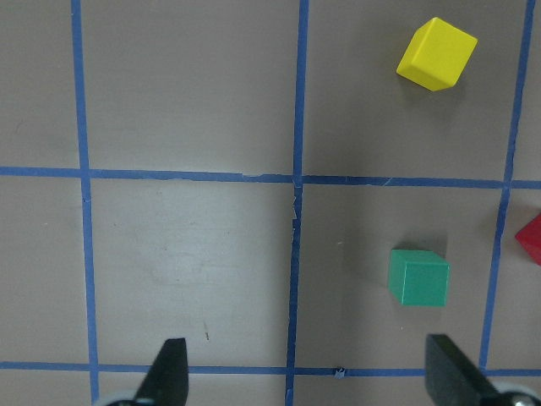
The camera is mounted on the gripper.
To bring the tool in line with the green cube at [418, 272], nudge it right.
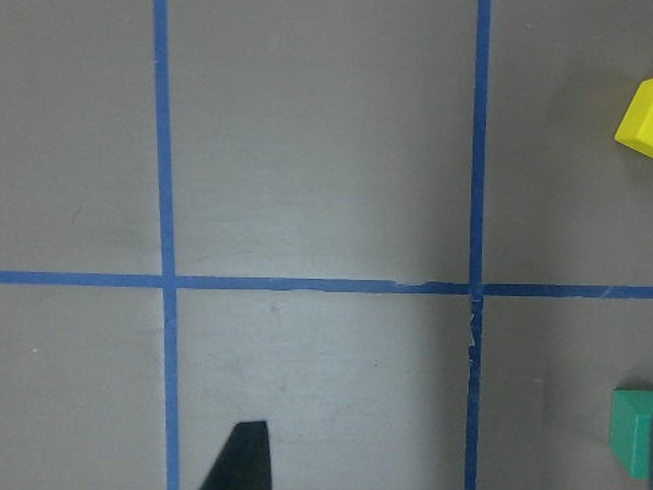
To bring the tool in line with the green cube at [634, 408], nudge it right.
